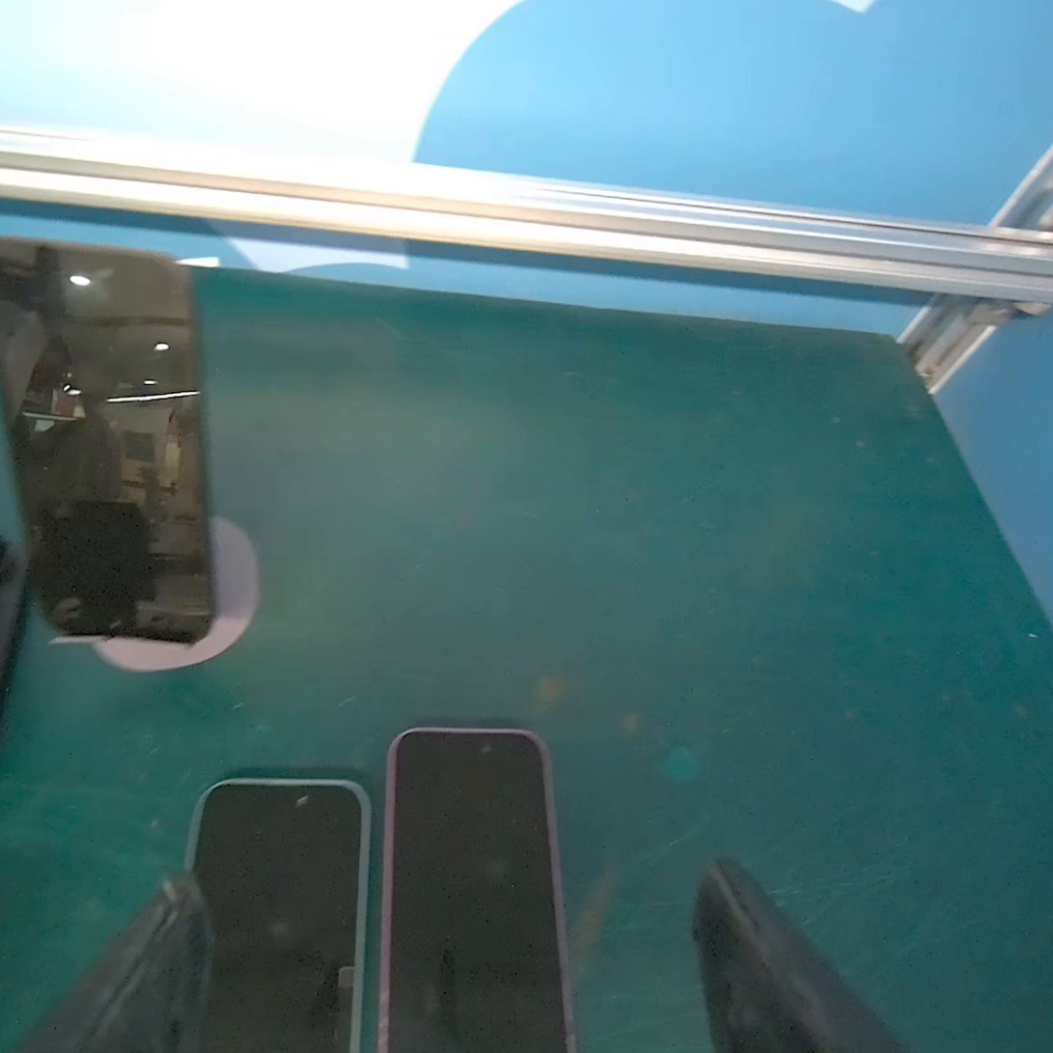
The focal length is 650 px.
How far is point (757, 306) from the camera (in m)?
0.48
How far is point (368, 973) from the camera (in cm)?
25.5
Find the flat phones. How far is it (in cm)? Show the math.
Pixel: (473, 923)
Edge pixels: (384, 934), (566, 937)
Size in the image = √((566 − 384)² + (937 − 934)²) = 182 px
True size ≈ 7.3 cm
Distance = focal length × true size ÷ size in the image = 650 × 7.3 ÷ 182 = 26.1 cm
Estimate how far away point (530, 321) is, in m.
0.47
